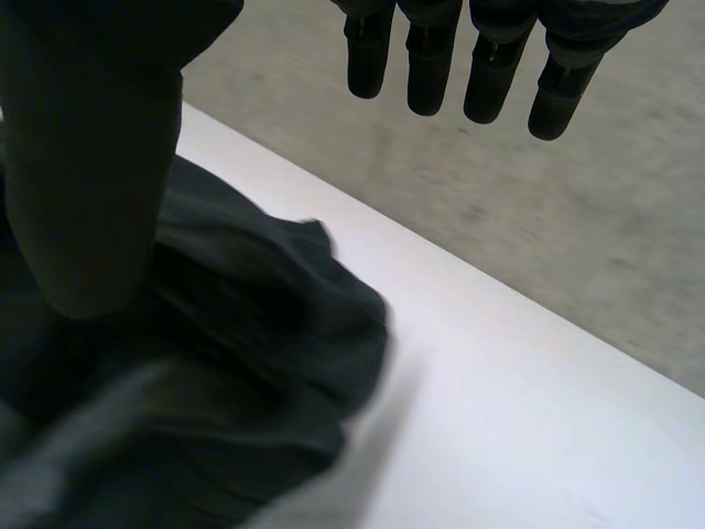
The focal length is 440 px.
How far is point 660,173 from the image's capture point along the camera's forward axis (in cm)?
54.5

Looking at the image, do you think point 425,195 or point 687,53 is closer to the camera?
point 687,53

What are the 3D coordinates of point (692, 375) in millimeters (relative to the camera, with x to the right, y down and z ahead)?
(493, 164, 616)

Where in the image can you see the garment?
[221,365]

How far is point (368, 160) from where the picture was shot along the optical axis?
0.694 meters

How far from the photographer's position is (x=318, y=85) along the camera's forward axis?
682 mm

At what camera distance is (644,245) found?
0.581 metres

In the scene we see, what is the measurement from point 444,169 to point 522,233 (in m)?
0.149

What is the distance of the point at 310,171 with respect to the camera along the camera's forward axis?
0.745 metres

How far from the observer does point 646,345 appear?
24.63 inches

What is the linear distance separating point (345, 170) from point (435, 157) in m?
0.152

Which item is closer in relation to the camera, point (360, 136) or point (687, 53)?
point (687, 53)

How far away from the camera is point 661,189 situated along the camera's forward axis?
551 mm

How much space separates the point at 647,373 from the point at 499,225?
0.972 feet

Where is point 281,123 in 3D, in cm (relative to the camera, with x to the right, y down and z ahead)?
(-11.4, -23.2, 73.5)

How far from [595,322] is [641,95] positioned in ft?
1.038

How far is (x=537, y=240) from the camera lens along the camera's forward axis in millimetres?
632
